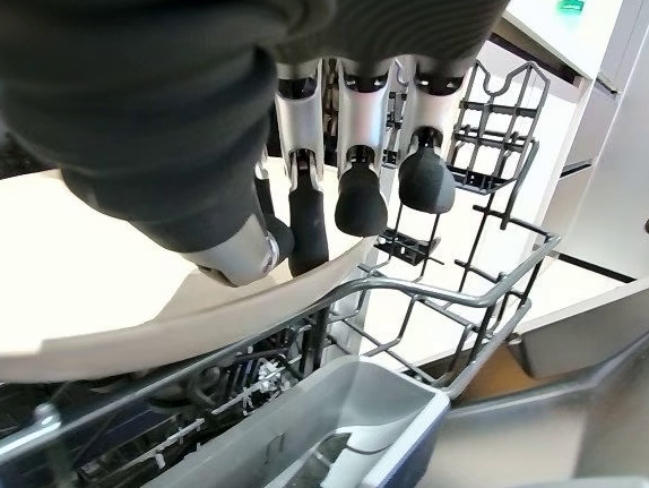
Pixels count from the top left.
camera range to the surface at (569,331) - 10.8 in
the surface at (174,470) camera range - 4.1 in
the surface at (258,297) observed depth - 4.1 in
